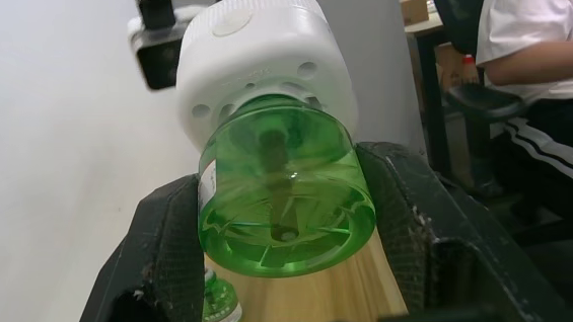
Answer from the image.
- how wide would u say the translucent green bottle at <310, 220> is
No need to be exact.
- 0.04 meters.
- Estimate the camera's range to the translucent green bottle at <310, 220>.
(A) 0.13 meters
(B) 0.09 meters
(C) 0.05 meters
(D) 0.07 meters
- (B) 0.09 meters
